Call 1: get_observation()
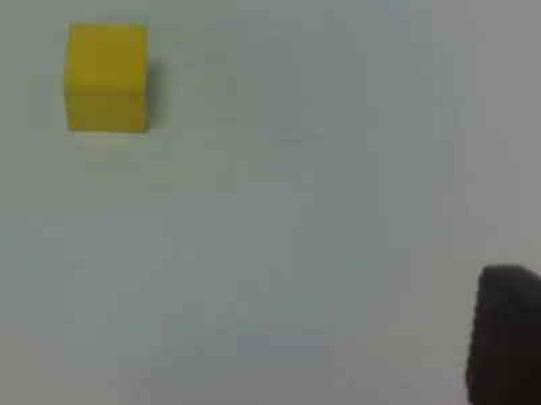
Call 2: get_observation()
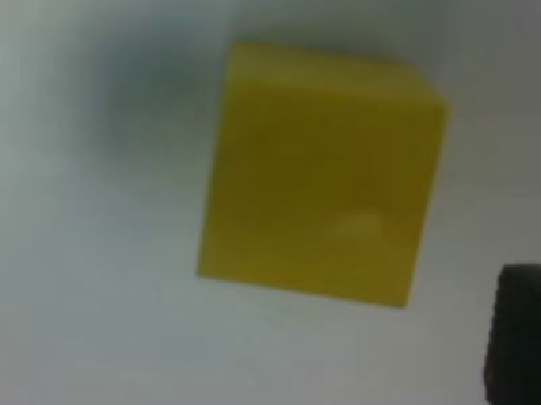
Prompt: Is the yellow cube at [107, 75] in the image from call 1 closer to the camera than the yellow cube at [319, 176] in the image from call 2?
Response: no

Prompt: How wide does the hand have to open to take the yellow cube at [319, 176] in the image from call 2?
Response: ~3.7 cm

